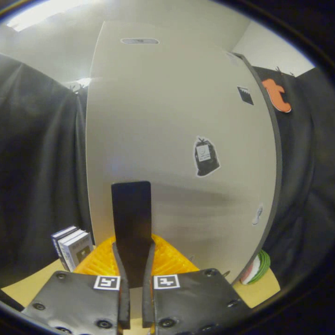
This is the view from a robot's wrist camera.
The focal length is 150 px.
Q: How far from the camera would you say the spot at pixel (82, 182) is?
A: 788 mm
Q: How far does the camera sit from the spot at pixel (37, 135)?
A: 585 mm
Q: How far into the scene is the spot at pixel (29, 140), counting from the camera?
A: 535 mm
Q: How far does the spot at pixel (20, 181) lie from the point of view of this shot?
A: 475 mm
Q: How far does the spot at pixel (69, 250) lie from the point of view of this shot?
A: 322 mm
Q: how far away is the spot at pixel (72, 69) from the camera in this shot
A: 1173 mm
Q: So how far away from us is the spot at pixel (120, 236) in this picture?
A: 107 mm
